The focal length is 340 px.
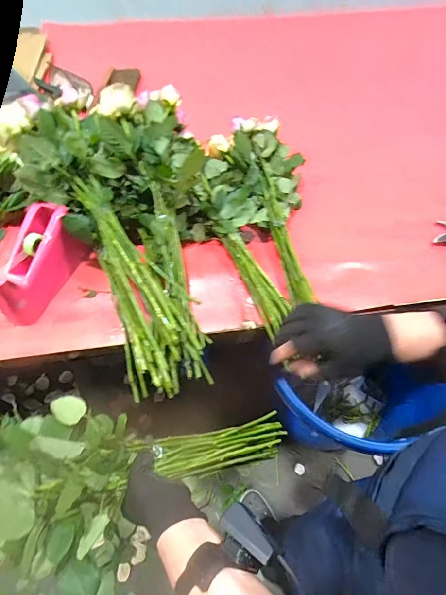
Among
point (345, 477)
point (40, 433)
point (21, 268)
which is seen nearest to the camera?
point (40, 433)

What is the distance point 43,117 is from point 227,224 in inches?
14.30

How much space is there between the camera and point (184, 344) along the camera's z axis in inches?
20.60

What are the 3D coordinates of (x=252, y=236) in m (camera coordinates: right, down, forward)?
(0.062, -0.128, 0.710)

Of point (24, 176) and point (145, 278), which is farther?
point (24, 176)

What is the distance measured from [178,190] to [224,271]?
173 mm

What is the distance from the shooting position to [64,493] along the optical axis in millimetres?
392

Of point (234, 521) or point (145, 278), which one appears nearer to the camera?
point (234, 521)

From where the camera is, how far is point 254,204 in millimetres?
696

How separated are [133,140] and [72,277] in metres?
0.279

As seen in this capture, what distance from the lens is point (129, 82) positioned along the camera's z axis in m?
1.058

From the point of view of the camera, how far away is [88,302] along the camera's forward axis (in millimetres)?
623

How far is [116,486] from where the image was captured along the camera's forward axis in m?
0.454

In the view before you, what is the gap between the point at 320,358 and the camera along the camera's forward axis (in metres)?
0.401

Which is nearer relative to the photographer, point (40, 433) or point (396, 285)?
point (40, 433)

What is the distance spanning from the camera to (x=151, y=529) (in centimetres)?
42.2

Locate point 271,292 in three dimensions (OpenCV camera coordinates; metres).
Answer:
(0.085, -0.008, 0.594)

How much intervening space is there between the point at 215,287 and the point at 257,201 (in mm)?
206

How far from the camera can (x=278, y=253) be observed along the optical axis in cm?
66.9

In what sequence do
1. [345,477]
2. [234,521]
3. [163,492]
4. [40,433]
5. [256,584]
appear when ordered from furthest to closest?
1. [345,477]
2. [40,433]
3. [163,492]
4. [234,521]
5. [256,584]

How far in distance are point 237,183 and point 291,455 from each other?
3.230 ft

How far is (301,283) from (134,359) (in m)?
0.315

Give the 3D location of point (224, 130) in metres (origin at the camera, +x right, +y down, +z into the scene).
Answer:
(0.004, -0.488, 0.983)
